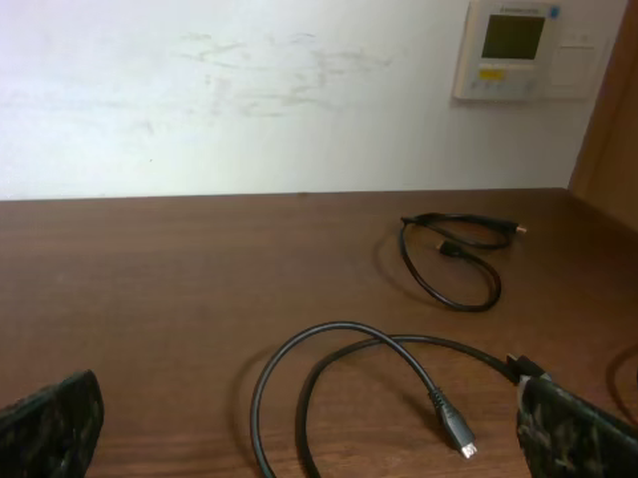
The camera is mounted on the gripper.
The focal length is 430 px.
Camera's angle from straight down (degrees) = 61 degrees
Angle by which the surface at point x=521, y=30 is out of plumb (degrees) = 1 degree
